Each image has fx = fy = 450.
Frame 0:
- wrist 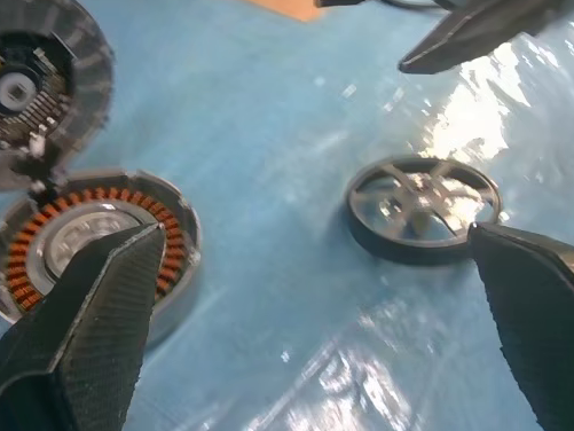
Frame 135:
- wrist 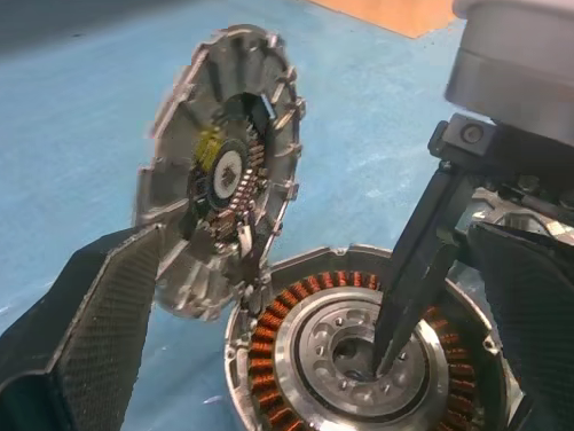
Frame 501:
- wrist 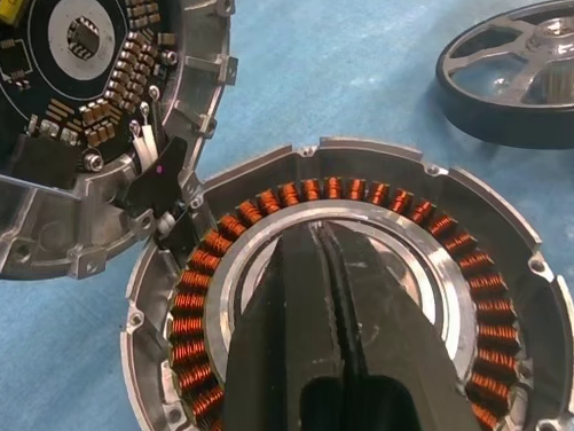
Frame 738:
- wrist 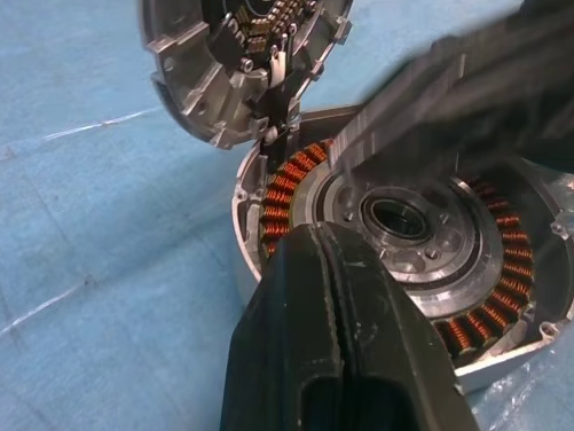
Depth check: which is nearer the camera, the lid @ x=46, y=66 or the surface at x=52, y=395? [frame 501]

The lid @ x=46, y=66

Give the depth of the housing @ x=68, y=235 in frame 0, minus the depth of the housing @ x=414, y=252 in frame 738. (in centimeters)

8.0 cm

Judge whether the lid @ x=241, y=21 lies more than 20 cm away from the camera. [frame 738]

Nope

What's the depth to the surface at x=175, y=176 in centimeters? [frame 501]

11.1 cm

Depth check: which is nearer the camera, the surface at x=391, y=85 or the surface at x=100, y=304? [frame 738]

The surface at x=391, y=85

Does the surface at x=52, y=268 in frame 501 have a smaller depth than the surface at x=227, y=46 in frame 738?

Yep

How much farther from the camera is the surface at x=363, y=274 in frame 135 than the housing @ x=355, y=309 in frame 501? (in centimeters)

11.5 cm

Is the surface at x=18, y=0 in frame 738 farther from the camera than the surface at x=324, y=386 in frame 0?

Yep

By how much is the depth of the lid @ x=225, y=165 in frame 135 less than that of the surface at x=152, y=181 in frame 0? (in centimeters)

8.7 cm

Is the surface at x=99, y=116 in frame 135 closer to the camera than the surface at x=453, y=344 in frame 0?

Nope

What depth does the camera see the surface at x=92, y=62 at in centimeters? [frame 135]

37.6 cm

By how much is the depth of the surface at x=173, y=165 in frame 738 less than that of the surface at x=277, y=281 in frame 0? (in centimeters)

6.4 cm

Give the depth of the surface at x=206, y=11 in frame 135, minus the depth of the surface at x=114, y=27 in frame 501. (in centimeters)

37.6 cm

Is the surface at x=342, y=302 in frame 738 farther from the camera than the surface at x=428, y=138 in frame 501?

Nope

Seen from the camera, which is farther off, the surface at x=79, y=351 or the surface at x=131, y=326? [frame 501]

The surface at x=79, y=351

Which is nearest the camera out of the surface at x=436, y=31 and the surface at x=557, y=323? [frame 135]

The surface at x=557, y=323

